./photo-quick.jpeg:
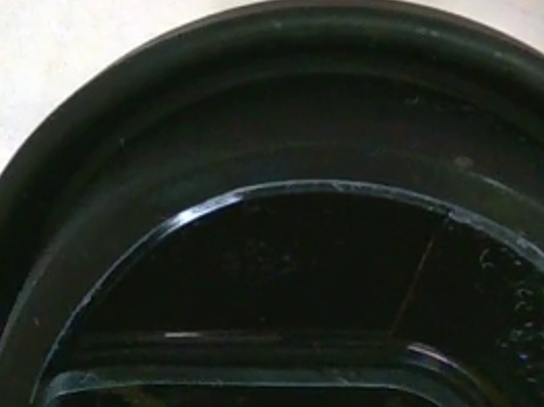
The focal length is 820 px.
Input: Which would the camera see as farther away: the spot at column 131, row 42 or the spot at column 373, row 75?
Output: The spot at column 131, row 42
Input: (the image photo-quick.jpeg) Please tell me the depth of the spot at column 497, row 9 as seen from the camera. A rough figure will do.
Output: 20 centimeters
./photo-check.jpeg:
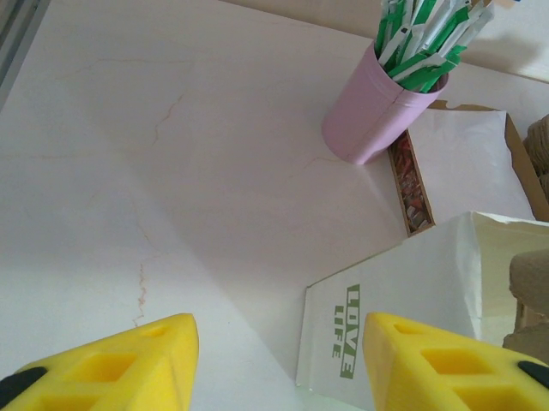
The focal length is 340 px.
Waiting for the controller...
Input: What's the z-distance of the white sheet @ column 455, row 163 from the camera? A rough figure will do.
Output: 51 centimeters
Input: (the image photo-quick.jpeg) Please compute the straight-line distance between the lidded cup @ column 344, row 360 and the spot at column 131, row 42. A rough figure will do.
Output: 15 centimeters
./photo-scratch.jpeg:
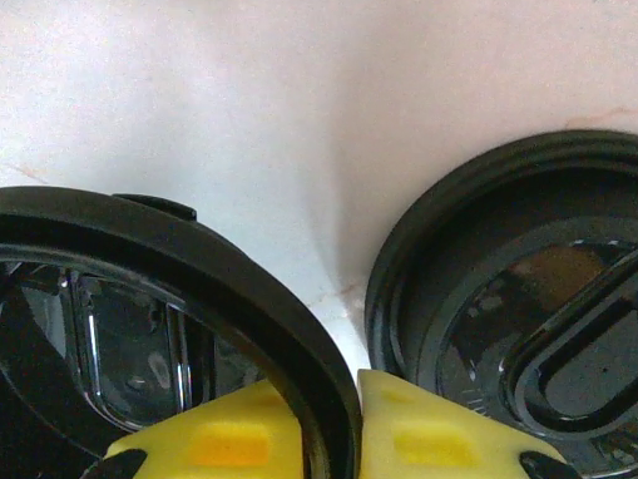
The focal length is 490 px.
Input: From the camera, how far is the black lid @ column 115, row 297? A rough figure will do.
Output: 9 centimeters
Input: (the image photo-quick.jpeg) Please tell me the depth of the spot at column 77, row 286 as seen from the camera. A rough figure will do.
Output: 8 centimeters
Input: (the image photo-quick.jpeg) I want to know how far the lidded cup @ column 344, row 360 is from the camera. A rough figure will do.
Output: 8 centimeters
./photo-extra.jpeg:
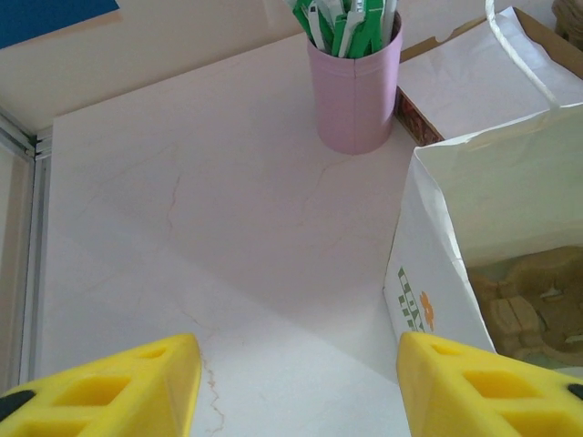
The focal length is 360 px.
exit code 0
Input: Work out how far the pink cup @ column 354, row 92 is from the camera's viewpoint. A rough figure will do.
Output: 40 centimeters
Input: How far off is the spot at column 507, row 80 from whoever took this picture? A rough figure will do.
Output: 46 centimeters
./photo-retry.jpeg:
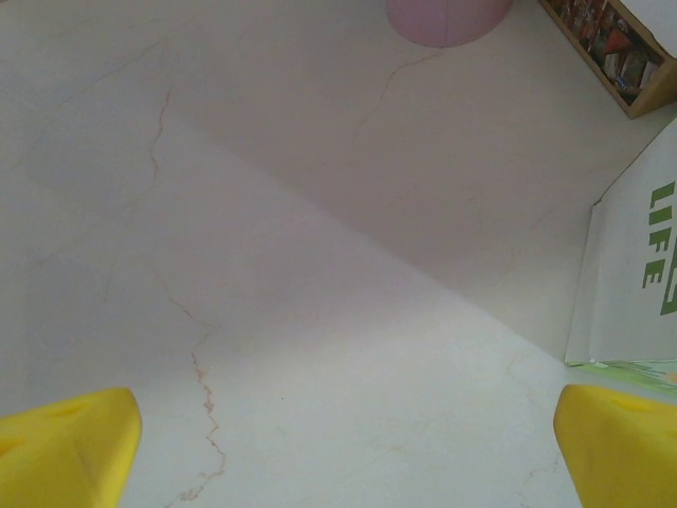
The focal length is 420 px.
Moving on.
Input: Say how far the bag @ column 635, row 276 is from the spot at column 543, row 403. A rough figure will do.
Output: 11 centimeters
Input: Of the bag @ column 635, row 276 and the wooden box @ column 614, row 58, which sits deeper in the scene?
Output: The wooden box
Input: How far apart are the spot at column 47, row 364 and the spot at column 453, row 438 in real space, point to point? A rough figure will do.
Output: 31 centimeters
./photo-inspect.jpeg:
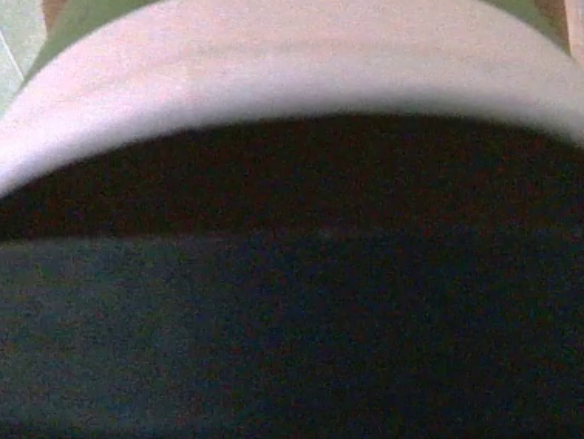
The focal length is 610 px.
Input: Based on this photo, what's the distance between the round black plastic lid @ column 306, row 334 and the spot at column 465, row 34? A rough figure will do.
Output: 4 centimeters
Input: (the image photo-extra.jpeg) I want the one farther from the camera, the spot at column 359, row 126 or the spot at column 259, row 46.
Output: The spot at column 259, row 46
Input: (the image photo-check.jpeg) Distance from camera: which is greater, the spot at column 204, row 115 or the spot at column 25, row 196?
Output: The spot at column 204, row 115
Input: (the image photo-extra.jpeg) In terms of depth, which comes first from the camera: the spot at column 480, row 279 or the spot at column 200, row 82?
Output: The spot at column 480, row 279
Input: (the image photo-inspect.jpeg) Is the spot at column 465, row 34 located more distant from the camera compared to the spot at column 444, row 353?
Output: Yes
